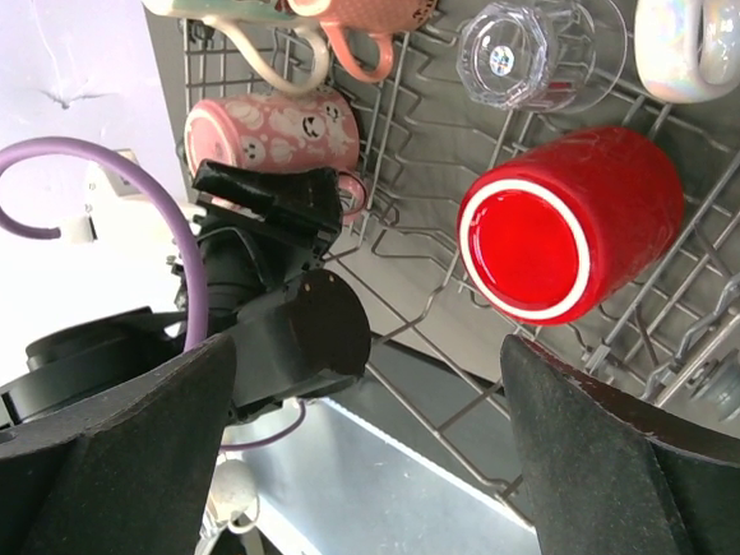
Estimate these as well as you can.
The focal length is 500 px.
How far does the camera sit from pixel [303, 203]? Maybe 339 mm.
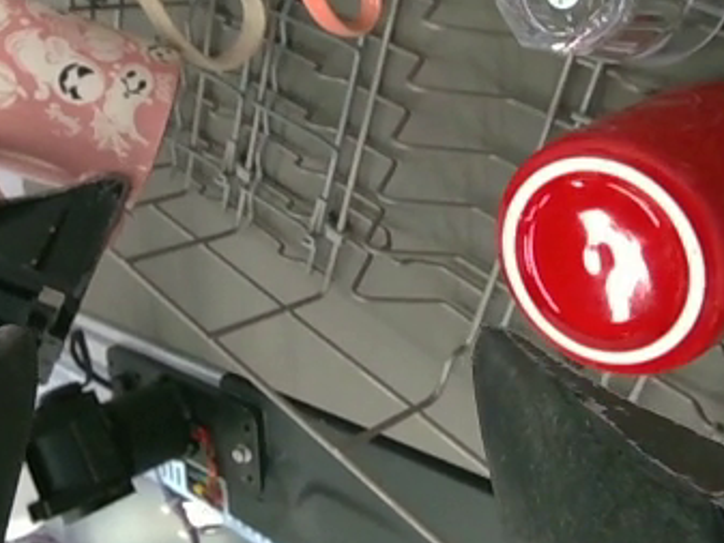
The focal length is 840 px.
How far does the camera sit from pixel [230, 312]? Maybe 593 mm.
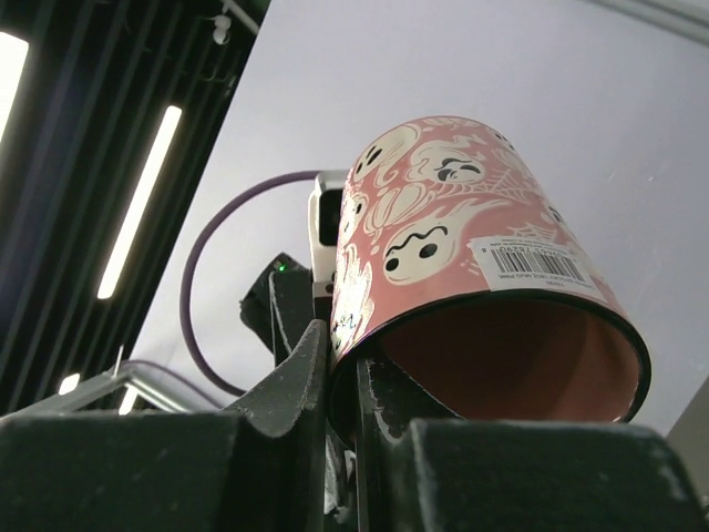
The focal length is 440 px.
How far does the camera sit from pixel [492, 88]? Maybe 723 mm.
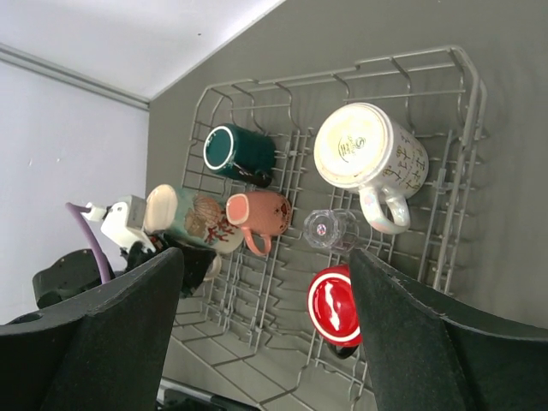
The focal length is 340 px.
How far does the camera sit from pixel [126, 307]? Maybe 89 mm.
